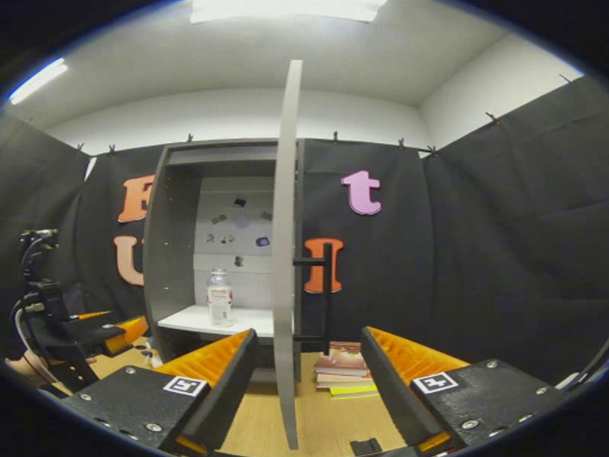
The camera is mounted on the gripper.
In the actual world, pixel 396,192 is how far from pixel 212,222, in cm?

About 87.2 cm.

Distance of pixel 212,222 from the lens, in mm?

About 917 mm from the camera.

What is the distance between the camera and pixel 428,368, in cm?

It's 8.1 cm away.

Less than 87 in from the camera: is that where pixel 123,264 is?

Yes

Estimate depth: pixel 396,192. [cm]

I'd estimate 113.8 cm.

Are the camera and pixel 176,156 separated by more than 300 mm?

Yes

